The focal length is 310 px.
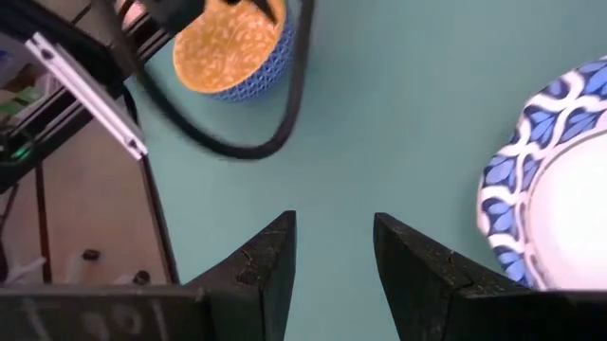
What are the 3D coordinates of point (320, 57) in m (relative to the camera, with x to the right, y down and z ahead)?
(0.013, -0.104, 0.276)

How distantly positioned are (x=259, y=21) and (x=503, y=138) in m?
0.212

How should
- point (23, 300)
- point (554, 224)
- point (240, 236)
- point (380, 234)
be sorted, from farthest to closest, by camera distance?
point (240, 236), point (554, 224), point (380, 234), point (23, 300)

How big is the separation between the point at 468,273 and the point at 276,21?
23.6cm

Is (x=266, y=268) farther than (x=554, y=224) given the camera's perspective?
No

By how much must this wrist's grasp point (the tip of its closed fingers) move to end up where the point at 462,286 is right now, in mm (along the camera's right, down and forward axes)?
(19, 3, -52)

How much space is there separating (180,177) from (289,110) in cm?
12.9

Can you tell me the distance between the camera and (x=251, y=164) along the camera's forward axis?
0.276m

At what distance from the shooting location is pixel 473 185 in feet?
0.672

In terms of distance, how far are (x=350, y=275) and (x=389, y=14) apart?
0.216 m

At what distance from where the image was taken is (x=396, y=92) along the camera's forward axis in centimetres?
24.1

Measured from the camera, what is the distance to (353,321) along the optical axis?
211mm

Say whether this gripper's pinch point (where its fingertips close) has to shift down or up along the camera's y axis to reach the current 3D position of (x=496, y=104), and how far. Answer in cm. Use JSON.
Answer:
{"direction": "up", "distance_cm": 6.6}

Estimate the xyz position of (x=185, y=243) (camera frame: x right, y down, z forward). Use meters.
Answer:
(-0.112, 0.067, 0.283)

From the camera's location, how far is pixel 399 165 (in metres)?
0.227

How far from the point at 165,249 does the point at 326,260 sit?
0.165 meters

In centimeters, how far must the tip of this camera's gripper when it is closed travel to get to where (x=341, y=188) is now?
13.1

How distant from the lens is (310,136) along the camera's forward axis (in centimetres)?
26.0

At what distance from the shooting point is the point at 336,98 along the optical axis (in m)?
0.260

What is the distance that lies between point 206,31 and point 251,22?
4.3cm

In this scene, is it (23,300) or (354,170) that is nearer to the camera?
(23,300)

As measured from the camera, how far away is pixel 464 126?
0.216 m

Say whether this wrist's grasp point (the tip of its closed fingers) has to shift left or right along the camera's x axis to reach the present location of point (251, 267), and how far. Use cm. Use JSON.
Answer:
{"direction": "left", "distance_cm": 2.2}

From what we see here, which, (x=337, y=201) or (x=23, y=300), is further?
(x=337, y=201)

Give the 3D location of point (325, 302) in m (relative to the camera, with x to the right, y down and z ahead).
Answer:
(0.014, 0.095, 0.222)

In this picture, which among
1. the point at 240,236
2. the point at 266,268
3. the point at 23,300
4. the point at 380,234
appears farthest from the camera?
the point at 240,236

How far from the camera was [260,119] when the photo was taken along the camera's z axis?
28.4 cm
